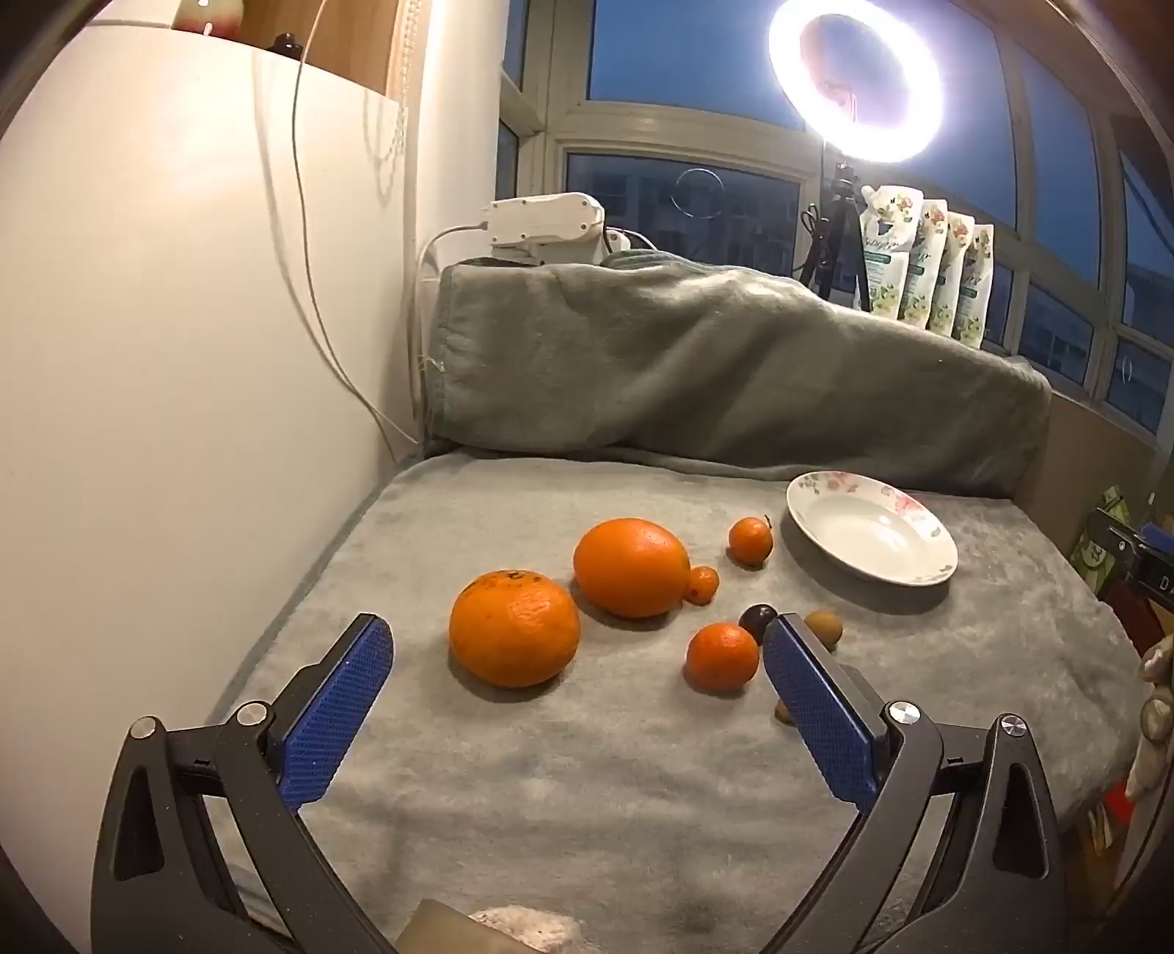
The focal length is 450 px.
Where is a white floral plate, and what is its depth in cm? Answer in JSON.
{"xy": [918, 569], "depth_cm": 30.2}
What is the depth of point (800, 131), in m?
0.79
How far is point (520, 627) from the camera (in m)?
0.21
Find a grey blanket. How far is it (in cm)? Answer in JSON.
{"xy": [558, 778], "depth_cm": 17.9}
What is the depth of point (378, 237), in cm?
34.1
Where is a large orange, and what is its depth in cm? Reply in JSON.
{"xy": [633, 567], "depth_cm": 26.5}
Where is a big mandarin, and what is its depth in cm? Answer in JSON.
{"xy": [514, 628], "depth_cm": 21.0}
